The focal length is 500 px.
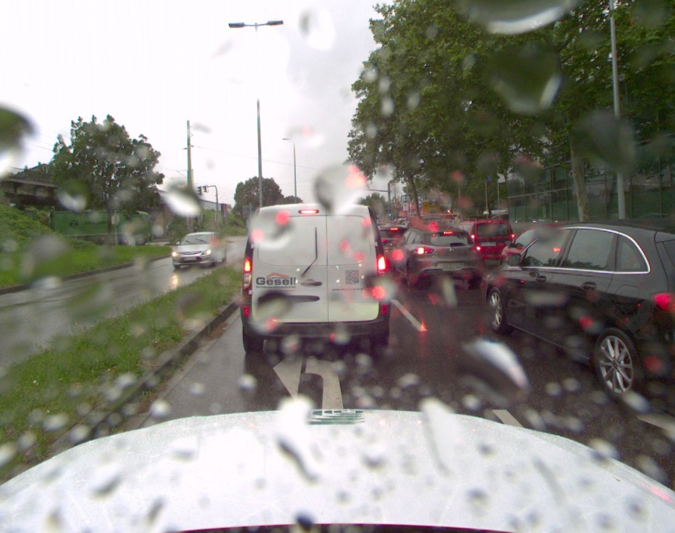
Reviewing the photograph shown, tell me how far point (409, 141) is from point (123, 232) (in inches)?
1288

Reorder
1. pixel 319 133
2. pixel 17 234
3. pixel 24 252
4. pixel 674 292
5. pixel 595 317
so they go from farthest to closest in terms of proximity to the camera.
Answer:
1. pixel 17 234
2. pixel 24 252
3. pixel 319 133
4. pixel 595 317
5. pixel 674 292

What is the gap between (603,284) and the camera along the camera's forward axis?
14.9 ft

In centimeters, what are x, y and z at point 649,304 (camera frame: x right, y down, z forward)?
(237, 27, 396)

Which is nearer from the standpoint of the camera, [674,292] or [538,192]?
[674,292]

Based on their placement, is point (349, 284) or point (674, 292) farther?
point (349, 284)

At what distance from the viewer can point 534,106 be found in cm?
1730

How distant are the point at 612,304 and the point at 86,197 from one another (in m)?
31.6

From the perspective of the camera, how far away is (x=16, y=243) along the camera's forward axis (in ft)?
89.6

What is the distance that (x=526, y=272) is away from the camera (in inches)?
235

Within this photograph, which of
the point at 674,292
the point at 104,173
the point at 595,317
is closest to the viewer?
the point at 674,292

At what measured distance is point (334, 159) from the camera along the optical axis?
18.0ft

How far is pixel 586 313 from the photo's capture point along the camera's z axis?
15.2ft

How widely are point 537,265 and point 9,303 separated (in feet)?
52.8

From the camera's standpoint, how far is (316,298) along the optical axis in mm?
5624

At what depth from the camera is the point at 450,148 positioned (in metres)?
32.4

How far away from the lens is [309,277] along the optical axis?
562 cm

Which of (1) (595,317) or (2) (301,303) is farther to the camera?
(2) (301,303)

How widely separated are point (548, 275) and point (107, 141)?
101 feet

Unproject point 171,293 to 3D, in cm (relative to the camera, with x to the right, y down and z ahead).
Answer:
(-345, 53, 1027)

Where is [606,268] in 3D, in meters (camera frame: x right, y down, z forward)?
(2.38, 0.00, 4.59)

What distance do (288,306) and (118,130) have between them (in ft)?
101

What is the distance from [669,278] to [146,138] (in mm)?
31898
